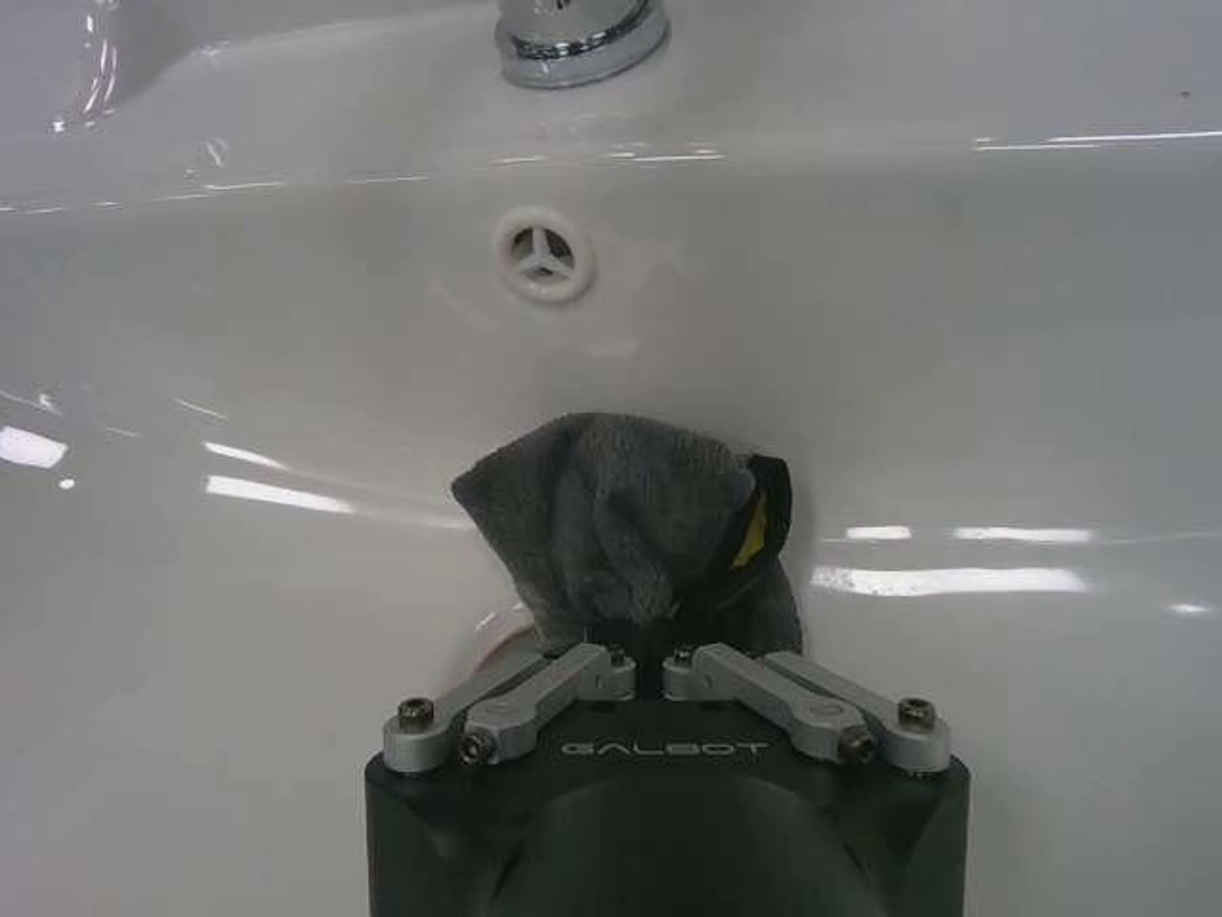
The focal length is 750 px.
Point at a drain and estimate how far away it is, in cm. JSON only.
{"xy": [545, 256], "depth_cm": 20.0}
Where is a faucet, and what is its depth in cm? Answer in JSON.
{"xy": [558, 42], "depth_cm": 20.1}
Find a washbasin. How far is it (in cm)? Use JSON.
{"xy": [888, 247], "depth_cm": 17.2}
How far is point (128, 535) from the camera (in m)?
0.294
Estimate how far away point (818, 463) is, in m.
0.208
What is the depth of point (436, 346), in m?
0.229
